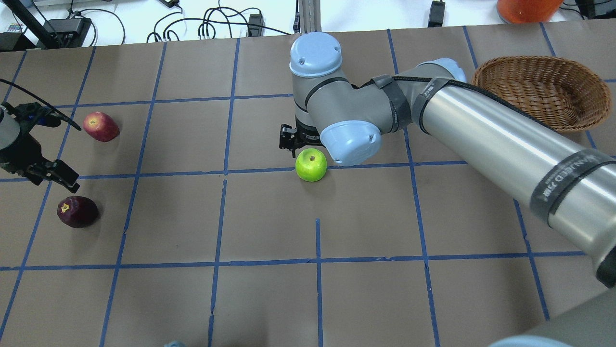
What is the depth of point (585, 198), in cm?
27.5
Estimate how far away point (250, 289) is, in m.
0.77
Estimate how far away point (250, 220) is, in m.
0.83
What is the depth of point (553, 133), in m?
0.32
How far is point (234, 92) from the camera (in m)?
1.00
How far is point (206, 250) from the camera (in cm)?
81.0
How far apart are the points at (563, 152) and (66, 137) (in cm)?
114.6
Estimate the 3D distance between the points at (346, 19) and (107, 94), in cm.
83.6
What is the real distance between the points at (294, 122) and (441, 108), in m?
0.57
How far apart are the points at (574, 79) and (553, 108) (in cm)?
10.3
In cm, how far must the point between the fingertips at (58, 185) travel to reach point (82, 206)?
8.3
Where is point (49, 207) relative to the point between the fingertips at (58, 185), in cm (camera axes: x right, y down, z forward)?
-12.8, 6.4, 14.1
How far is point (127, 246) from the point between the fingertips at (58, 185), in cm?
20.5
